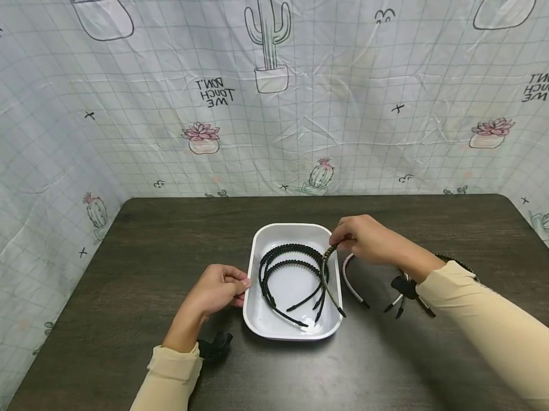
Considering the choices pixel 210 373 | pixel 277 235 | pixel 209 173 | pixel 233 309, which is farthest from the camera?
pixel 209 173

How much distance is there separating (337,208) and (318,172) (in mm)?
109

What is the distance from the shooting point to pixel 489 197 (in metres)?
0.701

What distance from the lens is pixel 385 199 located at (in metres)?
0.709

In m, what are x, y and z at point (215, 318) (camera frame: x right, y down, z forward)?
(-0.110, 0.236, 0.524)

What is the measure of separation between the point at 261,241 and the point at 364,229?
0.768 ft

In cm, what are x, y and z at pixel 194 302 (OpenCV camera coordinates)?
(-11.6, 15.6, 40.6)

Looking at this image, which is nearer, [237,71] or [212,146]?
[237,71]

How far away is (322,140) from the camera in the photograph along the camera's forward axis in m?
0.608

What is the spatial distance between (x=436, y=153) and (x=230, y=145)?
1.533ft

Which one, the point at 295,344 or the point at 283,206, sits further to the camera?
the point at 283,206

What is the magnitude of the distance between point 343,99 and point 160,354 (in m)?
0.555

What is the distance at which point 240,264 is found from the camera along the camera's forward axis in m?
0.582

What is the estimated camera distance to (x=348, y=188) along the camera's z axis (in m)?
0.703

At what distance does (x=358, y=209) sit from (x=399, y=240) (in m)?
0.298

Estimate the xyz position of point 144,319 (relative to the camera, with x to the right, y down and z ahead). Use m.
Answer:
(-0.239, 0.234, 0.518)

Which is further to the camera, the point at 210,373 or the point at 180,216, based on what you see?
the point at 180,216

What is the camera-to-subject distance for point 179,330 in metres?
0.386

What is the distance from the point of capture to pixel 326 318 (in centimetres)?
49.3

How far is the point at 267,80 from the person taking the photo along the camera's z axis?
496 millimetres

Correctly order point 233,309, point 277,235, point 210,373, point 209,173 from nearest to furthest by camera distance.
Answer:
point 210,373 < point 233,309 < point 277,235 < point 209,173

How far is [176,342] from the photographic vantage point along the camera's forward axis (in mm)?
381

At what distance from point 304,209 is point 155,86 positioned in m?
0.418
